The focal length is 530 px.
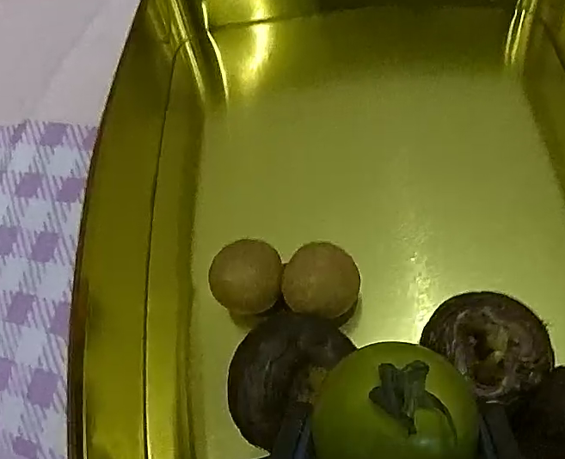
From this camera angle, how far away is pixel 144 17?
19.2cm

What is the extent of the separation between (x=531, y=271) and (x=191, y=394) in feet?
0.394

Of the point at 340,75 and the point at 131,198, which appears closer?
the point at 131,198

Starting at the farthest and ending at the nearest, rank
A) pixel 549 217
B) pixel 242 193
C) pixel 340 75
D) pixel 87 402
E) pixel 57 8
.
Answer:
1. pixel 57 8
2. pixel 340 75
3. pixel 242 193
4. pixel 549 217
5. pixel 87 402

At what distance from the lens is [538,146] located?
18.6cm

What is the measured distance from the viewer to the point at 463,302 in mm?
141

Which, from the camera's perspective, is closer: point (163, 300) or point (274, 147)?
point (163, 300)

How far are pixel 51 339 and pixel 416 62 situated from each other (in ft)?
0.599

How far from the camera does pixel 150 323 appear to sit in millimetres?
174

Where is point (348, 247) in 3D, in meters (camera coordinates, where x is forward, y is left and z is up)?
(0.178, -0.022, -0.006)

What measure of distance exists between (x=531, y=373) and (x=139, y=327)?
12.1 centimetres

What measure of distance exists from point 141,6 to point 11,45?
0.148m

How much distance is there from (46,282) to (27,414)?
0.051 m

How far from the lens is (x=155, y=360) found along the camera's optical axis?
169 mm

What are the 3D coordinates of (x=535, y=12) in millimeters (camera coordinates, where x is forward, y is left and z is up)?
(213, -112, 105)

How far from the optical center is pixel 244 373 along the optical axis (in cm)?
13.5

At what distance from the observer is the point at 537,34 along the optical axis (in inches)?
8.34

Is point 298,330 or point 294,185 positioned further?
point 294,185

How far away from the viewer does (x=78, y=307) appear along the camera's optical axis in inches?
5.22

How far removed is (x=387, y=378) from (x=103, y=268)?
9.2 cm

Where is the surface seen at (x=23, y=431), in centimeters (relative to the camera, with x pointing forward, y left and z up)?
(16.7, 9.8, -6.9)

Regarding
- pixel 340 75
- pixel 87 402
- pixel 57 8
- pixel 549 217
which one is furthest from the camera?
pixel 57 8

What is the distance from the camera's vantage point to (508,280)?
163 millimetres
